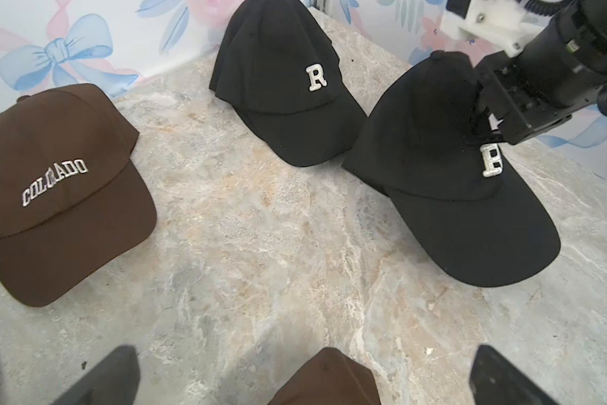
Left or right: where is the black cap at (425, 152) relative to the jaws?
right

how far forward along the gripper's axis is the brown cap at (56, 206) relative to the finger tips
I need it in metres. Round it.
0.24 m

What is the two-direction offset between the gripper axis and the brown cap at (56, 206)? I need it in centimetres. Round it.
26 cm left; 11 cm down

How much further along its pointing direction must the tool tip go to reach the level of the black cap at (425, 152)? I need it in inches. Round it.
10 in

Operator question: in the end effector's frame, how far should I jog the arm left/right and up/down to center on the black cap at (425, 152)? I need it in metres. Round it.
0.12 m right; 0.06 m down

